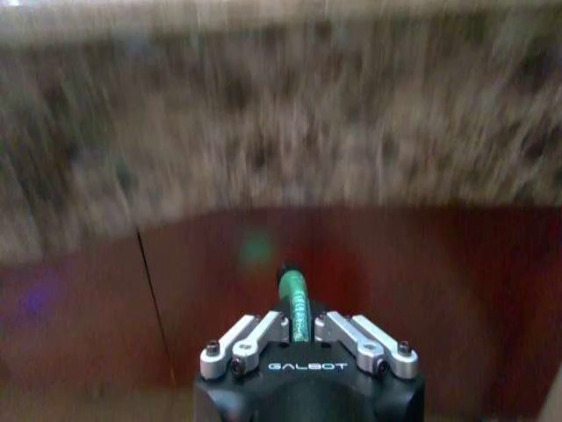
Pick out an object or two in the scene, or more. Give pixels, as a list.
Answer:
- green tube [294, 301]

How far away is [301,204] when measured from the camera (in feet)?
1.388

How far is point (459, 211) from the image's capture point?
1.342ft

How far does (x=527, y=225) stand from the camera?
405 millimetres

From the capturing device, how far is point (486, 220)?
0.408 metres
